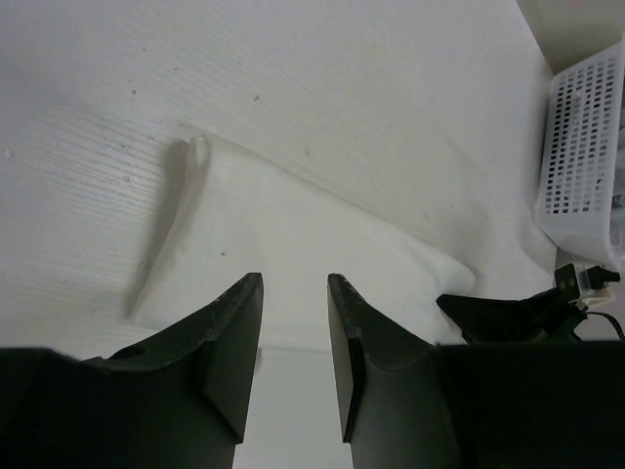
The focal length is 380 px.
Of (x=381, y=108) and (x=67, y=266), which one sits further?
(x=381, y=108)

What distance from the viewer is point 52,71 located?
0.569 feet

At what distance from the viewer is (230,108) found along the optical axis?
237 millimetres

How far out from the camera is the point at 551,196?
0.602 meters

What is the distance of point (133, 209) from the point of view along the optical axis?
200 mm

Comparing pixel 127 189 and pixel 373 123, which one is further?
pixel 373 123

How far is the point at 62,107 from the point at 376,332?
0.586 feet

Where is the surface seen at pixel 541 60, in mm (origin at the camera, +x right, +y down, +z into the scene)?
(392, -299, 625)

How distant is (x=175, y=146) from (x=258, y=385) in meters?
0.164

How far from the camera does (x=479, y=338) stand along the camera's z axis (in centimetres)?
39.0

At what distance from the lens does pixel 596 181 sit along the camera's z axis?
0.549 metres

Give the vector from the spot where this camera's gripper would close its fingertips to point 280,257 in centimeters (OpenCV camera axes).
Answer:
(-1.2, -0.4, 11.8)

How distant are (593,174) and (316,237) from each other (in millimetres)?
503

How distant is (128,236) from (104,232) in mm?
12

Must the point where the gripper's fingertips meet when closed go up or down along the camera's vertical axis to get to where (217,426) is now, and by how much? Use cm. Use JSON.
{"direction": "down", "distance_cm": 2.4}

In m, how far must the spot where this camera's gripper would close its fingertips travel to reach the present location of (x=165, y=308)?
0.099

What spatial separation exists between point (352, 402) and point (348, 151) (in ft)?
0.843

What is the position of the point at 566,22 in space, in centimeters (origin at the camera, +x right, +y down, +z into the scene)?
(41.5, -34.4, 59.9)

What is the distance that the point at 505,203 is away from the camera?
1.768 ft

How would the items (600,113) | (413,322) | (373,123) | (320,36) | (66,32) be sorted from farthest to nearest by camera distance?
(600,113), (413,322), (373,123), (320,36), (66,32)

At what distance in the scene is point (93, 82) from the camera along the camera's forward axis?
0.606ft

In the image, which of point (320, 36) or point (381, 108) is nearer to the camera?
point (320, 36)

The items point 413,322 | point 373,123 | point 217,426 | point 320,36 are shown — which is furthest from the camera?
point 413,322

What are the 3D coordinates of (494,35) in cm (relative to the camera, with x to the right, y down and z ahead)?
(25.1, -27.0, 49.8)

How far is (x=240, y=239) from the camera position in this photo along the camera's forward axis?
245 millimetres

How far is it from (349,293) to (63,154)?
15.2 centimetres

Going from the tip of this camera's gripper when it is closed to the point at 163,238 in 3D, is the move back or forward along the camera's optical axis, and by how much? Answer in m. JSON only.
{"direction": "forward", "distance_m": 0.061}
